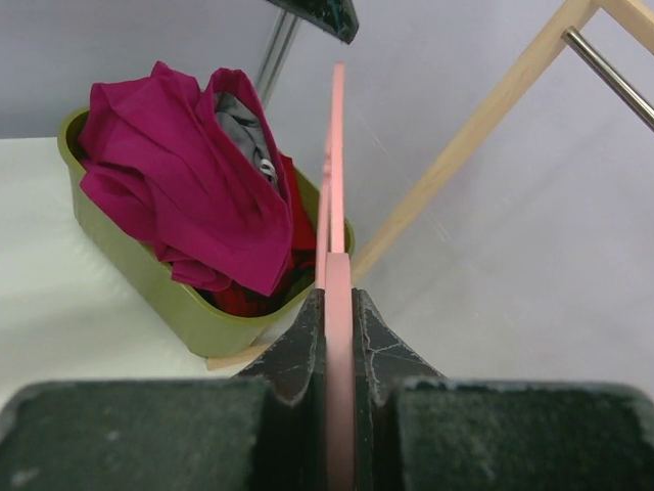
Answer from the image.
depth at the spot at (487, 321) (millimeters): 626
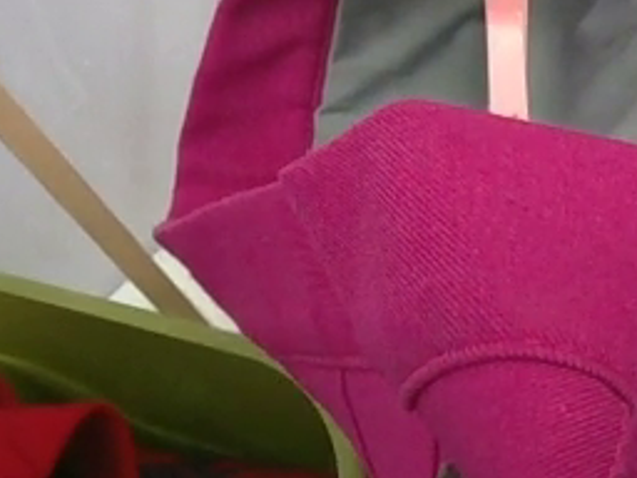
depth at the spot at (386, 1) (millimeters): 291
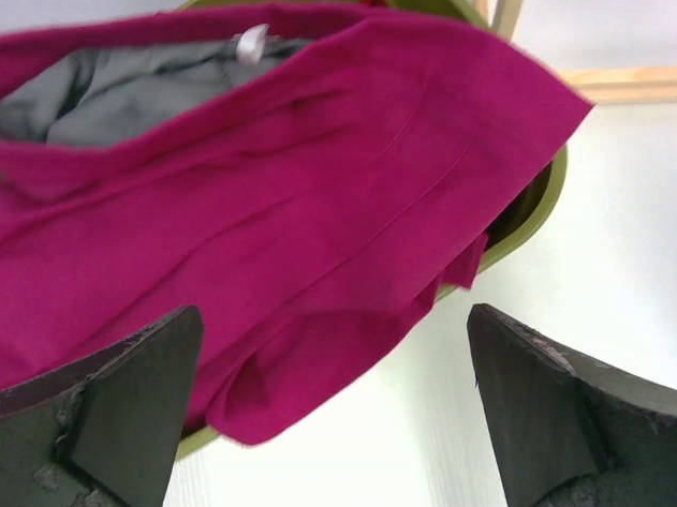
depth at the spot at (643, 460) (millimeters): 64
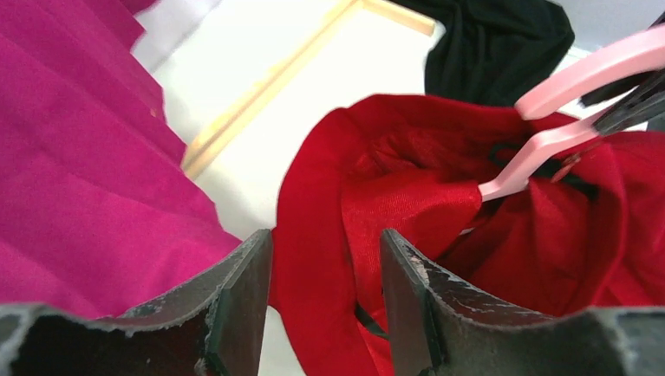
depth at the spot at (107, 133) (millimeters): 295
